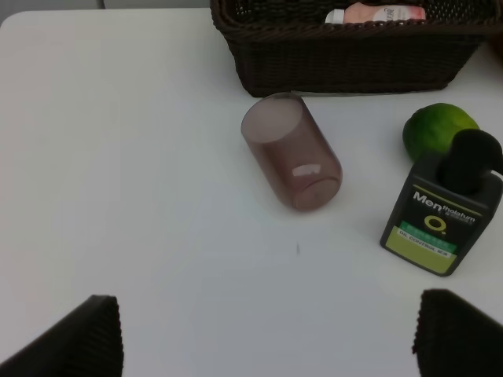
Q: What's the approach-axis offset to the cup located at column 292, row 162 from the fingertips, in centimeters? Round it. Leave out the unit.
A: 28
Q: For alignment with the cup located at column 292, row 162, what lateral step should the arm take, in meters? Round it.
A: right 0.03
